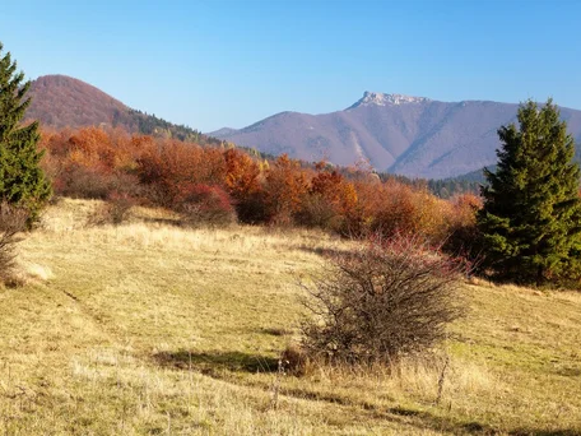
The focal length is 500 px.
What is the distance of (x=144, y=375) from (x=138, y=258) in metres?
16.8

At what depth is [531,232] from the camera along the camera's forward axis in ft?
105

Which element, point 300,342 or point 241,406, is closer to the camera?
point 241,406

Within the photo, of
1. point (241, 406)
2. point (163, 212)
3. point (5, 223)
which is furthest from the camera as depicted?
point (163, 212)

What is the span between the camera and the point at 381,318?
10.3m

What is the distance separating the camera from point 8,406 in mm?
5982

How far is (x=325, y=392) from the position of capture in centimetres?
849

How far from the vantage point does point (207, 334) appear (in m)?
13.1

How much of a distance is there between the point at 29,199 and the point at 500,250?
28357 millimetres

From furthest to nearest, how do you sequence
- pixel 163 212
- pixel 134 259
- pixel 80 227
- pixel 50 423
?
pixel 163 212 > pixel 80 227 > pixel 134 259 > pixel 50 423

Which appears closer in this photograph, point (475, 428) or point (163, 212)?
point (475, 428)

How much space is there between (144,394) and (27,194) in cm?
2528

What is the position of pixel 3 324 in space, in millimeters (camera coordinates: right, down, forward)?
(-6770, 2511, 11339)

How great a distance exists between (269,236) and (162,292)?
72.3 feet

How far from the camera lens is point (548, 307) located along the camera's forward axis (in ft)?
82.8

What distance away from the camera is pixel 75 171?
51498 millimetres

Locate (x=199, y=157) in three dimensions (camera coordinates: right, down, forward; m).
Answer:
(-10.49, -6.96, 56.89)

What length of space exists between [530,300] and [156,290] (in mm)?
19740

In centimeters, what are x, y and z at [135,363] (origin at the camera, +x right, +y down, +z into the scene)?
(-298, 281, 944)

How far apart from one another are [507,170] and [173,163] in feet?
110

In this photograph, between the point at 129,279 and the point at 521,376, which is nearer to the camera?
the point at 521,376

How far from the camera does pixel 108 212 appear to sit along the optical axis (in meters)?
36.6

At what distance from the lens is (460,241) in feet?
121
